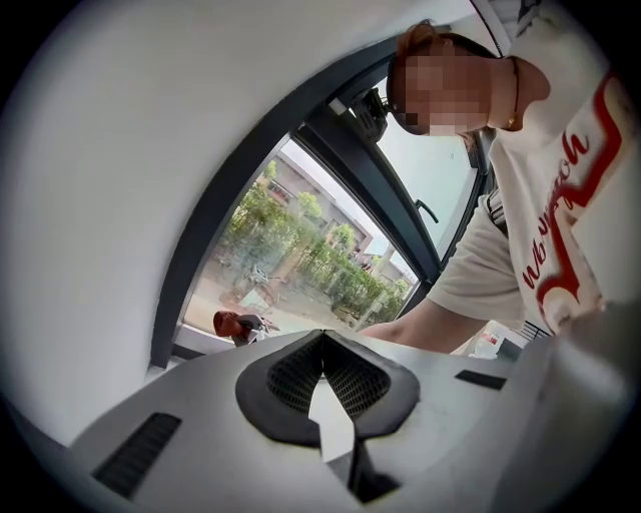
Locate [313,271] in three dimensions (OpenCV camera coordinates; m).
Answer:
(-0.026, 0.057, 0.485)

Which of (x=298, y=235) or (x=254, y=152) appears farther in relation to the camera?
(x=298, y=235)

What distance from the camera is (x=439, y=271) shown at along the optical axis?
0.635 metres

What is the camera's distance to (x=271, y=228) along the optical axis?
0.386m

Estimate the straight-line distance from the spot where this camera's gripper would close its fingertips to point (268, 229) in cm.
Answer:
33.1

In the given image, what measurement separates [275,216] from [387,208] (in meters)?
0.292

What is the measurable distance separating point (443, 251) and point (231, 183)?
893 mm

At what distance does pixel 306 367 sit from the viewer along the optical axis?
8.3 centimetres

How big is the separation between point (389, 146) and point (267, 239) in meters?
0.453

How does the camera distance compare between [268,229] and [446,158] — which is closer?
[268,229]

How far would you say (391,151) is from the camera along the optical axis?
0.391 meters

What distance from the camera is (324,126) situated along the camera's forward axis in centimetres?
24.3

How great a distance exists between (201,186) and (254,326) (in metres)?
0.307

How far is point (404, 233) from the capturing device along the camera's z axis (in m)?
0.437

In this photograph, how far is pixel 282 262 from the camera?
0.434 metres

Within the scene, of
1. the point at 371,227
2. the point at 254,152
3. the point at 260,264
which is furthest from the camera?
the point at 371,227

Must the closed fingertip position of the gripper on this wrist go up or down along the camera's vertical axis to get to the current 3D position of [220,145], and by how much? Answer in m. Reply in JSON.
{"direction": "up", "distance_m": 0.198}

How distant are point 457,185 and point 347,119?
0.796 metres

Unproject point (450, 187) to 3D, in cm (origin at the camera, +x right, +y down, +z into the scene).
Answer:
(64.6, -33.1, 59.4)

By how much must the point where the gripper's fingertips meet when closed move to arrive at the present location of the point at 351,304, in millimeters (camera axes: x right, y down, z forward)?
(113, 158, 497)

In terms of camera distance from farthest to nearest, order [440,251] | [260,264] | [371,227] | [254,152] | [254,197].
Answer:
[440,251] > [371,227] > [260,264] > [254,197] > [254,152]

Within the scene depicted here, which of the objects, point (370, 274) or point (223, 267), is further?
point (370, 274)

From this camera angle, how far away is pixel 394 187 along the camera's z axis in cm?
36.0

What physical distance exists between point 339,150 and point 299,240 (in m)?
0.254

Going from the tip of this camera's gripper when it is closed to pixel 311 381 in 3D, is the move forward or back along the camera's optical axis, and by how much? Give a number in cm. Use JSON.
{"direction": "back", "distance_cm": 2.2}

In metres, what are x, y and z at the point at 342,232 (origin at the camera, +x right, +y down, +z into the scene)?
(0.063, -0.065, 0.472)

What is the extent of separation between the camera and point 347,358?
7.7cm
